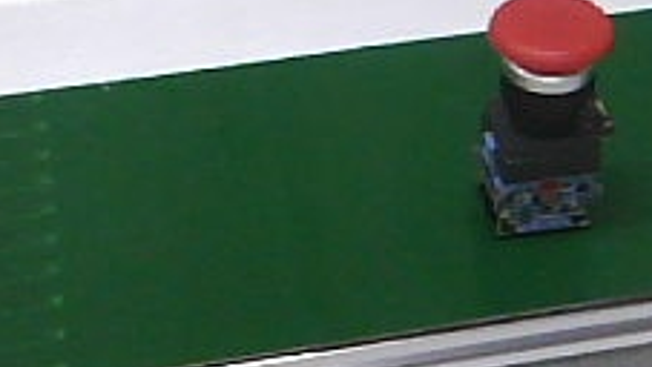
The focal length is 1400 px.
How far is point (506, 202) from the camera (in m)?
0.45
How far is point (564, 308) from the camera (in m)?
0.44
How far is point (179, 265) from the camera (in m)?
0.45
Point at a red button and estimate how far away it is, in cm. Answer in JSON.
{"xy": [552, 35], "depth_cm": 42.6}
